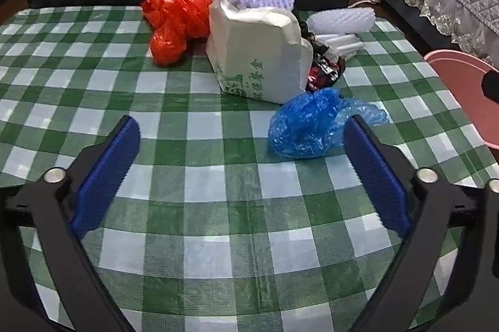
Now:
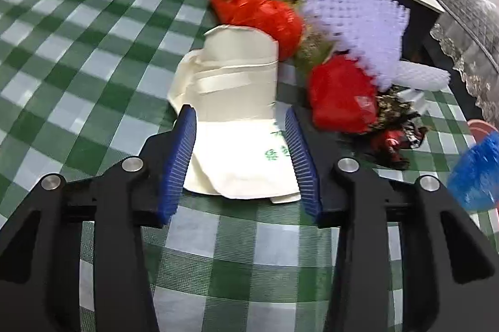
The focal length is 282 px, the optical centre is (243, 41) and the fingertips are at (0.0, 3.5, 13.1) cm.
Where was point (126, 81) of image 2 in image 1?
[78, 85]
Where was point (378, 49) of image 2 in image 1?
[268, 7]
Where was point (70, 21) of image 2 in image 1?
[35, 55]
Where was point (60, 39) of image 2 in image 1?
[29, 70]
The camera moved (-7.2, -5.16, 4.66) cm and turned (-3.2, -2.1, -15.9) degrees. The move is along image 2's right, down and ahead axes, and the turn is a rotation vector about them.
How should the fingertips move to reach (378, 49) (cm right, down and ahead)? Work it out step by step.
Match in image 1: (268, 7)
Lens distortion: too large to triangulate
Depth by eye ~ 21.2 cm
Right of the camera ~ 11.1 cm
Down from the camera ~ 0.6 cm
Offset = (right, down, depth) - fingertips = (11.1, 0.6, 21.2) - (0.0, 3.5, 13.1) = (11.1, -2.9, 8.1) cm
Would closing now pinch that exact spot? no
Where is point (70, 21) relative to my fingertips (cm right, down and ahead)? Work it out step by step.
Match in image 1: (35, 55)
Lens distortion: too large to triangulate
Depth by eye ~ 26.7 cm
Right of the camera ~ -19.0 cm
Down from the camera ~ -2.3 cm
Offset = (right, down, depth) - fingertips = (-19.0, -2.3, 26.7) - (0.0, 3.5, 13.1) = (-19.0, -5.8, 13.6) cm
Would closing now pinch that exact spot? no
